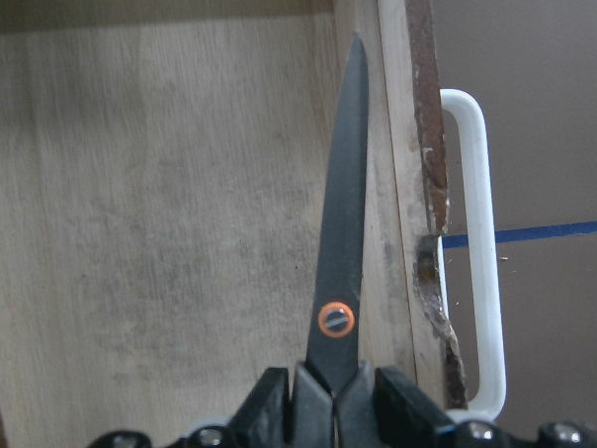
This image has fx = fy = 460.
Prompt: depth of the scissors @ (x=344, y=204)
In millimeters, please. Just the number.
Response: 137

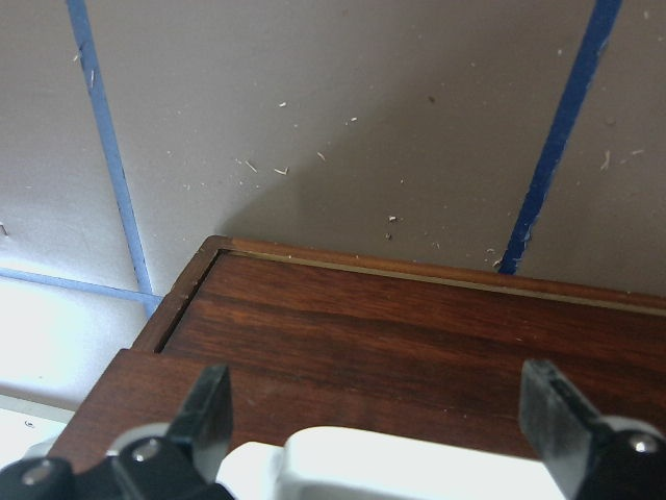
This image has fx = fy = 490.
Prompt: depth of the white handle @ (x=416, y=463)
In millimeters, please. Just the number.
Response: 178

